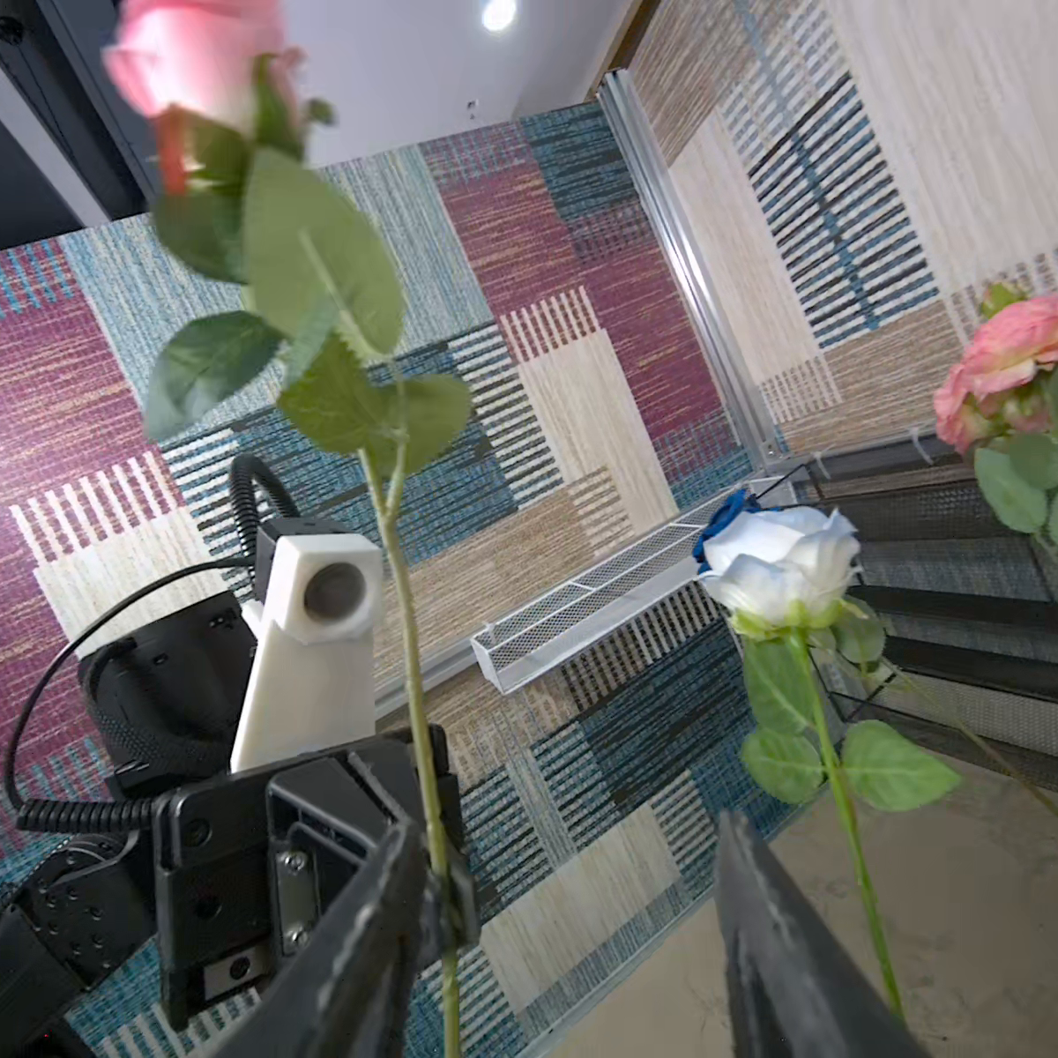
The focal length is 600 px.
### How wide does the hand have to open to take the white rose at (782,556)? [cm] Round it.
~7 cm

### Estimate the distance between the camera and the green stem at (800,644). [cm] Round it.
~29 cm

### please estimate depth for the white rose at (782,556)
[cm] Round it.
~27 cm

